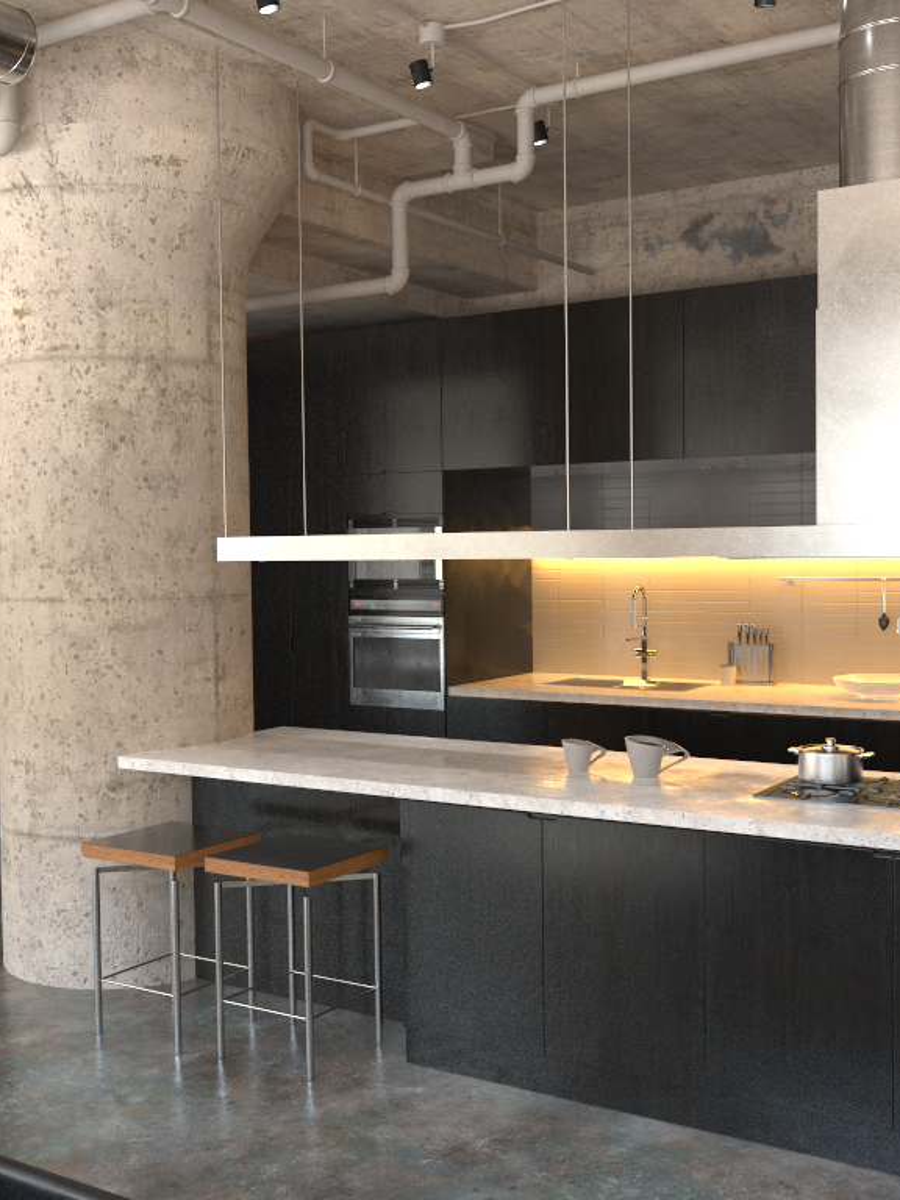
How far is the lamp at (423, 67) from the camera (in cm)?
544.5
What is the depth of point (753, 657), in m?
7.73
